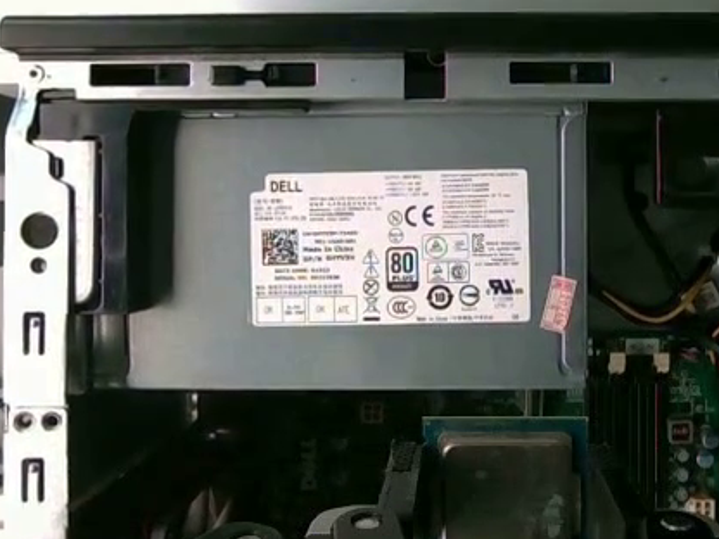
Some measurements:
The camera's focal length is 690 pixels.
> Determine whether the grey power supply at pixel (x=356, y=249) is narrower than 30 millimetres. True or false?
false
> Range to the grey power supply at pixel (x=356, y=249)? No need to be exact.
19 centimetres
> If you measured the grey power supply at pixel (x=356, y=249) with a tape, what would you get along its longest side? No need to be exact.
11 centimetres
